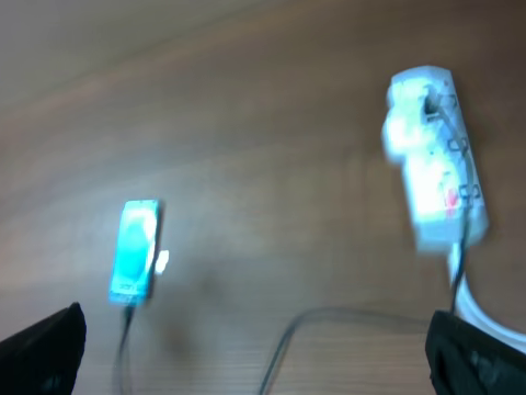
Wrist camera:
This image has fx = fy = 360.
Q: how far till the fingertips are even with the white adapter at <426, 140>
(Unit: cm) Roughly is fine. Return JSON.
A: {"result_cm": 29}
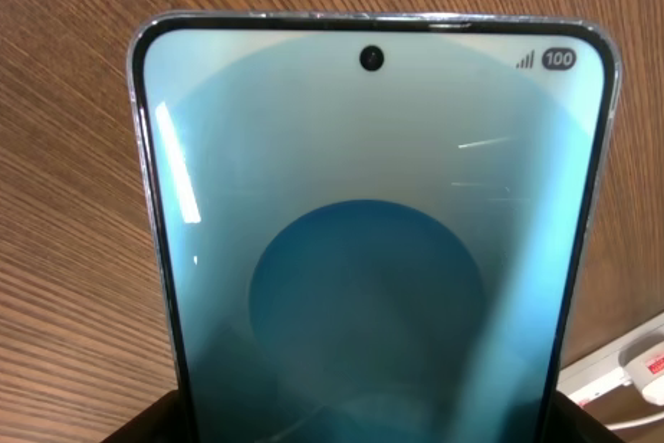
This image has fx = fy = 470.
Q: how far till the fingertips are even with the white adapter at <658, 364>
(Unit: cm) Roughly is fine. Return JSON.
A: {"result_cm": 24}
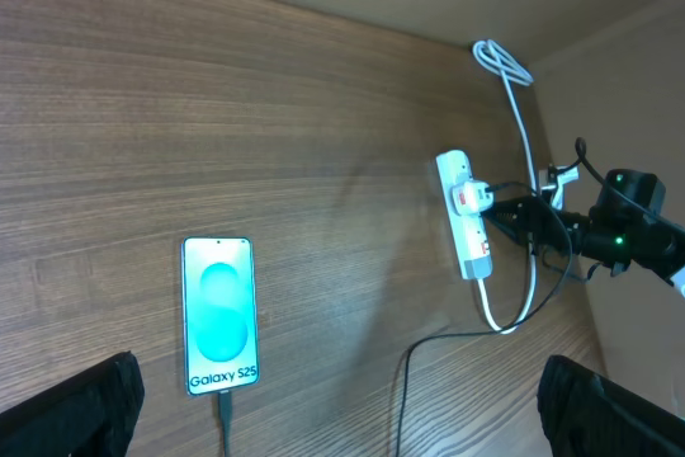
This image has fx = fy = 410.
Q: how far till the fingertips are even with the phone
(Unit: cm) Roughly is fine. Return JSON.
A: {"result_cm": 24}
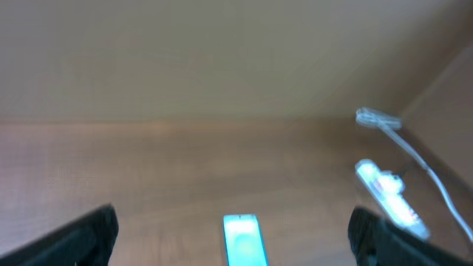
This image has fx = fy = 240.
Q: how far till the fingertips are even with the phone
(Unit: cm) Roughly is fine. Return JSON.
A: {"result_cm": 23}
